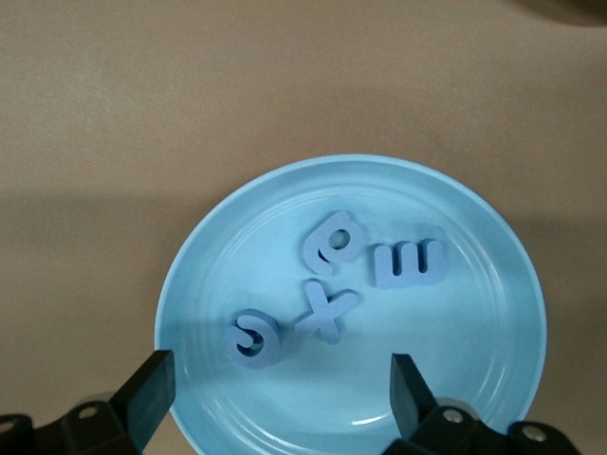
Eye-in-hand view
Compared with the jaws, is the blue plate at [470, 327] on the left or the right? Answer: right
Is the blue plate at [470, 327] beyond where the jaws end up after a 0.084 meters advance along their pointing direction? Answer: no
